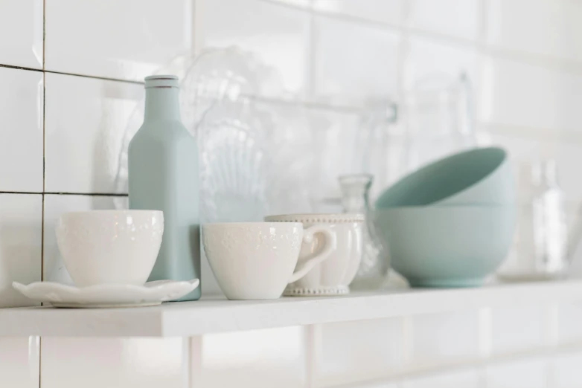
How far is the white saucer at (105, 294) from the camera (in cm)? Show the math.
Endpoints: (15, 289), (198, 286)
Actual size ≈ 14.6 cm
Size in pixels = √((198 - 15)² + (289 - 286)²) = 183 px
Focal length ≈ 1380 px
Depth = focal length · actual size / size in pixels = 1380 · 14.6 / 183 = 110.1 cm
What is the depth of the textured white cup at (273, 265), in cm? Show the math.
Endpoints: (202, 244), (336, 244)
Actual size ≈ 11.4 cm
Size in pixels = 336 - 202 = 134 px
Depth = focal length · actual size / size in pixels = 1380 · 11.4 / 134 = 117.4 cm
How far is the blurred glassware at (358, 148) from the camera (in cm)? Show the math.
Endpoints: (342, 104), (341, 211)
Actual size ≈ 11.4 cm
Size in pixels = √((342 - 341)² + (211 - 104)²) = 107 px
Depth = focal length · actual size / size in pixels = 1380 · 11.4 / 107 = 147.0 cm
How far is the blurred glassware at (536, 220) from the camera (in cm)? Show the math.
Endpoints: (553, 159), (529, 280)
Actual size ≈ 14.5 cm
Size in pixels = √((553 - 529)² + (280 - 159)²) = 123 px
Depth = focal length · actual size / size in pixels = 1380 · 14.5 / 123 = 162.7 cm
